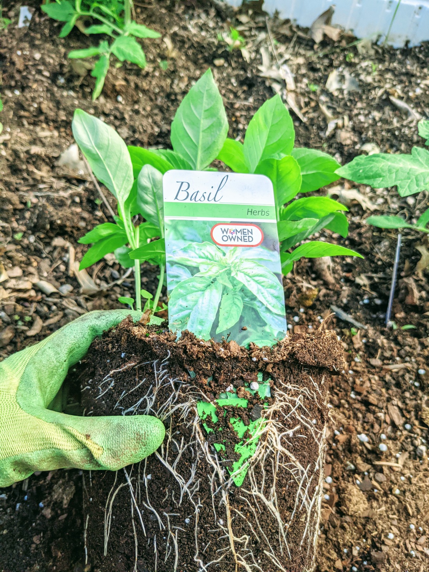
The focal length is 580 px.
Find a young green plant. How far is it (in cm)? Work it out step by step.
Position in the image: (198, 156)
Edges: (100, 179), (338, 177)
Span in pixels = √((338 - 100)² + (179 - 177)²) = 238 px
Actual span ≈ 11.8 cm
Distance = focal length × actual span / span in pixels = 580 × 11.8 / 238 = 28.8 cm
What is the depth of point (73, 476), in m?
0.291
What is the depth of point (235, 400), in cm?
23.7
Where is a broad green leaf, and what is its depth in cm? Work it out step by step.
Position in the image: (200, 123)
Edges: (193, 168), (209, 68)
Span in pixels = √((209 - 193)² + (168 - 68)²) = 101 px
Actual span ≈ 5.0 cm
Distance = focal length × actual span / span in pixels = 580 × 5.0 / 101 = 28.7 cm
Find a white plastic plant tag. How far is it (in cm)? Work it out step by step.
Position in the image: (223, 256)
Edges: (206, 172), (240, 344)
Span in pixels = √((240 - 206)² + (344 - 172)²) = 175 px
Actual span ≈ 7.9 cm
Distance = focal length × actual span / span in pixels = 580 × 7.9 / 175 = 26.2 cm
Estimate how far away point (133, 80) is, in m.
0.440
